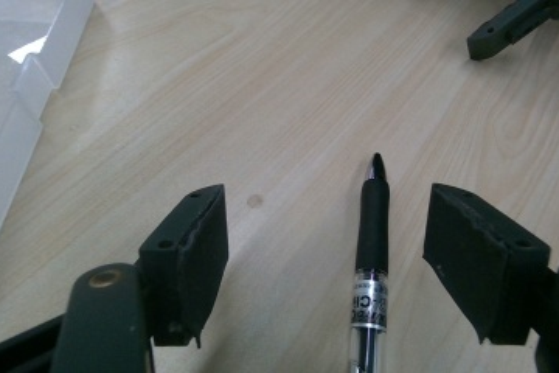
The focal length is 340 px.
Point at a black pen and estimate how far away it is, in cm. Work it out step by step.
Pixel: (371, 268)
Endpoints: (355, 262), (386, 264)
Apparent span = sqrt((386 - 355)^2 + (264 - 262)^2) = 31 px
Real span: about 1.1 cm
Distance from the camera = focal length * real span / apparent span = 340 * 1.1 / 31 = 12.1 cm
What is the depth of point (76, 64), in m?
0.164
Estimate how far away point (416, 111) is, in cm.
17.8
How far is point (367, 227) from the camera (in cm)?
12.9
